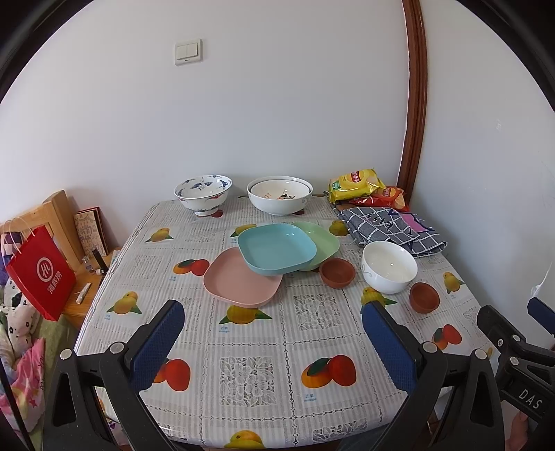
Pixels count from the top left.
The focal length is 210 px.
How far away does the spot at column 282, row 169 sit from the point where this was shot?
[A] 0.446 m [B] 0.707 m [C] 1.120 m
B
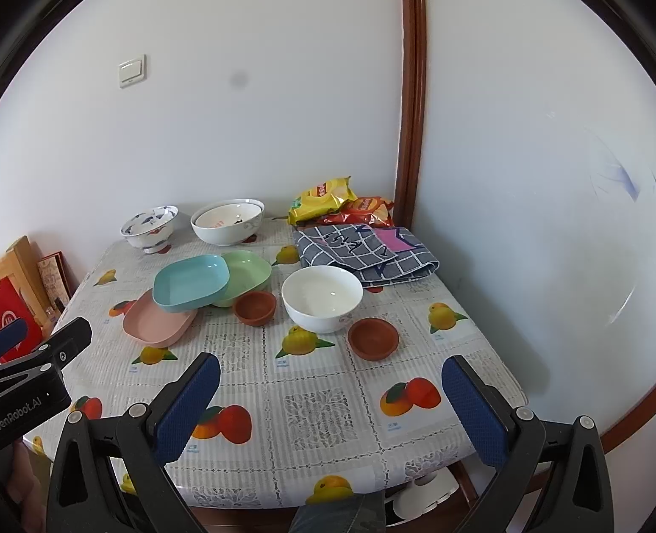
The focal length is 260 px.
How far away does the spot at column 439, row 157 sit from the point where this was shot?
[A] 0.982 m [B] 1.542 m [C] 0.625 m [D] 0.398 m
C
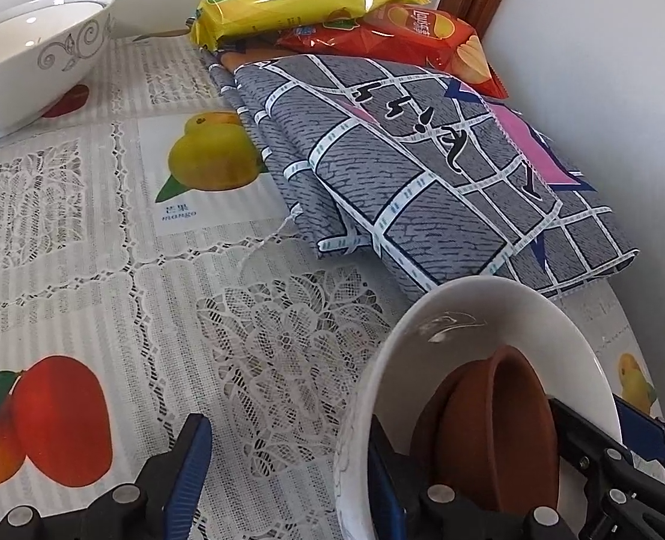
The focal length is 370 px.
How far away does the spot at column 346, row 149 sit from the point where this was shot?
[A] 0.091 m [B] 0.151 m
B
